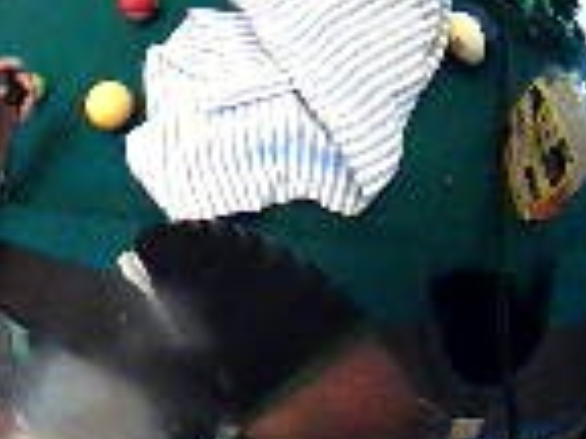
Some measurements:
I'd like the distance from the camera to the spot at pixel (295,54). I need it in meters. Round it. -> 0.28 m
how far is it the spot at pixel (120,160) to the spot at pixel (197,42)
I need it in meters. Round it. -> 0.17 m
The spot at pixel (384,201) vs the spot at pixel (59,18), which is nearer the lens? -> The spot at pixel (384,201)
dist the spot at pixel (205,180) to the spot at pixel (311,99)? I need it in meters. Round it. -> 0.12 m
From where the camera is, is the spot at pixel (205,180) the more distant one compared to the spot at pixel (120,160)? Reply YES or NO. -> NO
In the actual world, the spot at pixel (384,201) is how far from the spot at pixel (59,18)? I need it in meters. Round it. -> 0.65 m
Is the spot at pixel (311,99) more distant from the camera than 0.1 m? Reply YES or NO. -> YES
